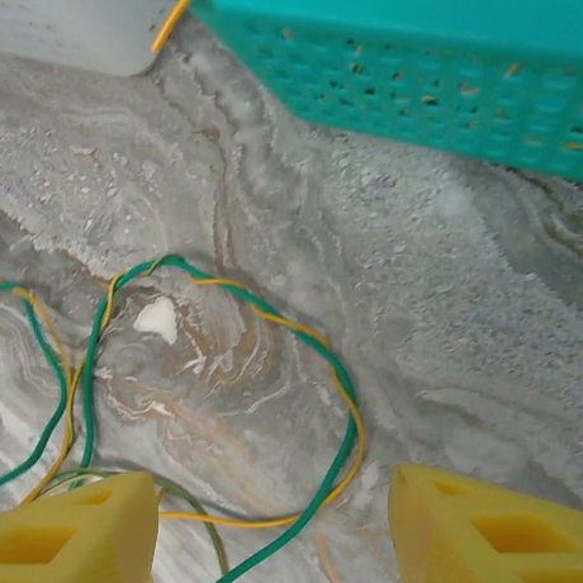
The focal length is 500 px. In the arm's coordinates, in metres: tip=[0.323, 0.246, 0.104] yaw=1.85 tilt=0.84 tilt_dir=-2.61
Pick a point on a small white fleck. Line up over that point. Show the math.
Small white fleck: at (157, 318)
Going straight down, the gripper lands at: (338, 490)
Error right in the image ≈ -0.072 m
Error up in the image ≈ 0.069 m
Image right, in the arm's axes = (cos(yaw), sin(yaw)) = (cos(1.85), sin(1.85)) = (-0.276, 0.961)
Image up, in the arm's axes = (-sin(yaw), cos(yaw)) = (-0.961, -0.276)
Move = error right * image right + error up * image up = -0.072 * (-0.276, 0.961) + 0.069 * (-0.961, -0.276) = (-0.046, -0.088) m
Target = tip + move = (0.323, 0.246) + (-0.046, -0.088) = (0.277, 0.158) m
Length of the move = sqrt((-0.046)^2 + (-0.088)^2) = 0.099 m
Lined up before moving (within 0.02 m)? 0.099 >= 0.02, so no
